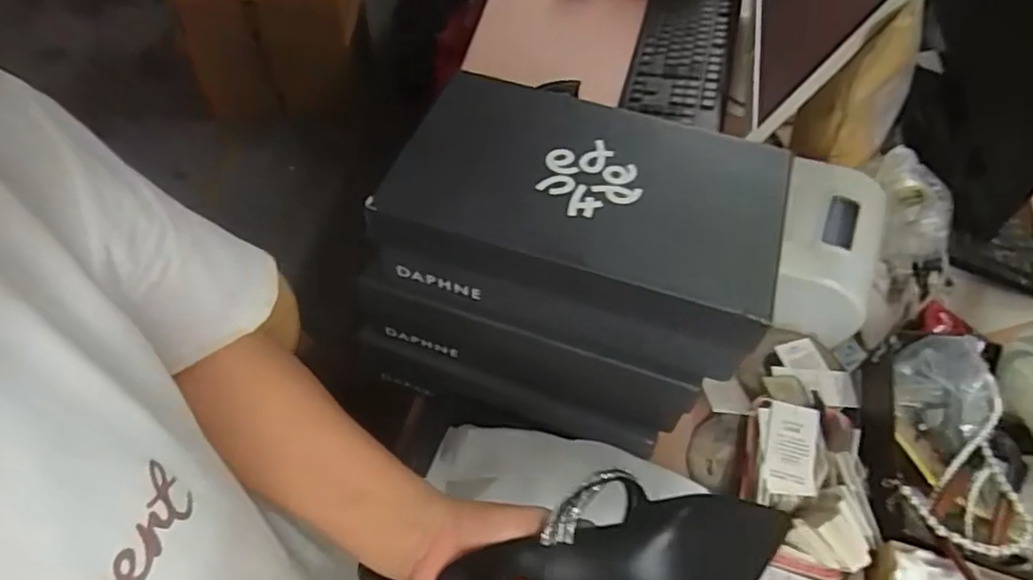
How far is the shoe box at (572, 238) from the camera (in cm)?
53.8
